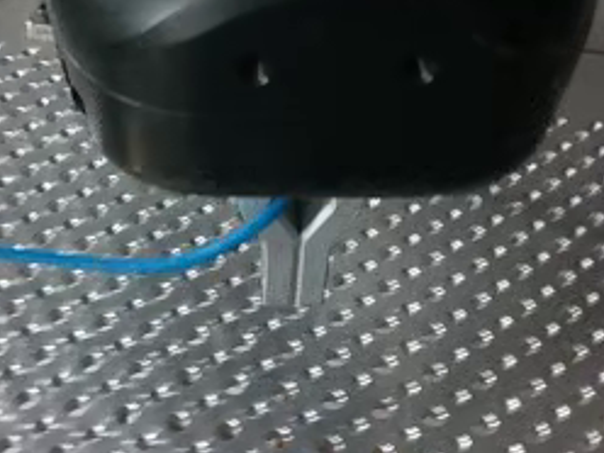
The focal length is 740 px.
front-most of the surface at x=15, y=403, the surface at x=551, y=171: the surface at x=15, y=403
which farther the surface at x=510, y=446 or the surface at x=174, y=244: the surface at x=174, y=244
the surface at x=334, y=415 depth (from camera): 0.29 m
